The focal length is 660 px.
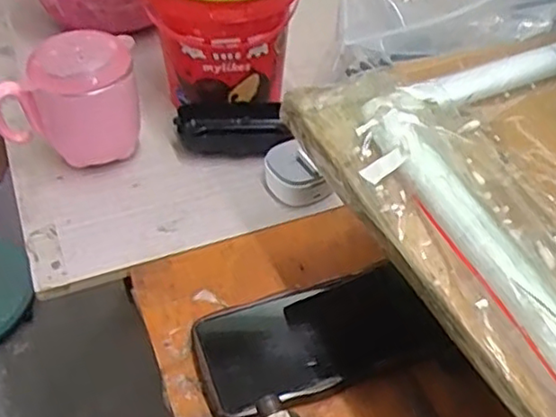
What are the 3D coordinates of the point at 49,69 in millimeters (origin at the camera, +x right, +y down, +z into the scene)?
(-175, -107, 518)

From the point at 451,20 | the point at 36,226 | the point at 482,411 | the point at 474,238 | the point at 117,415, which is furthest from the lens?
the point at 117,415

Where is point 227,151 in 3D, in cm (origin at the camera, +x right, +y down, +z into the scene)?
(-4.4, -5.0, 58.2)

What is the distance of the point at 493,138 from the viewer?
1.216 ft

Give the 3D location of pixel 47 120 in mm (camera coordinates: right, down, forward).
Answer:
(-184, -70, 539)

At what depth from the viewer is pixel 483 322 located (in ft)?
0.92

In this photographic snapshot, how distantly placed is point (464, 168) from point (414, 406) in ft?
0.51

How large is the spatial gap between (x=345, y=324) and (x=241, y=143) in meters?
0.22

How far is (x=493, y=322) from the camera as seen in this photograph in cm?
27.7

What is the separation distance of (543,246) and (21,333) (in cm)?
120.2

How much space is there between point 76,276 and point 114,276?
0.03 meters

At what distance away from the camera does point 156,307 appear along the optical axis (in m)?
0.46

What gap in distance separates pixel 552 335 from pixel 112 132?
0.39 meters

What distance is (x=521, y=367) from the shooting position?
261 millimetres

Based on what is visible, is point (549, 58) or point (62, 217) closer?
point (549, 58)

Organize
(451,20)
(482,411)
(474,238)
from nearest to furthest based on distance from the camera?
1. (474,238)
2. (482,411)
3. (451,20)

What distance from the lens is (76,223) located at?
1.729 feet

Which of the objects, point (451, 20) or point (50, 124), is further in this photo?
point (50, 124)

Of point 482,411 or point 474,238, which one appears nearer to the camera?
point 474,238

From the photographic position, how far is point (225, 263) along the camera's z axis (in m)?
0.49

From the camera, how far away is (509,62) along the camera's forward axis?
1.354 ft

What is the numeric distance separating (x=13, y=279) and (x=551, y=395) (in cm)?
132.5

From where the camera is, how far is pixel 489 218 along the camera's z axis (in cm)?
31.1
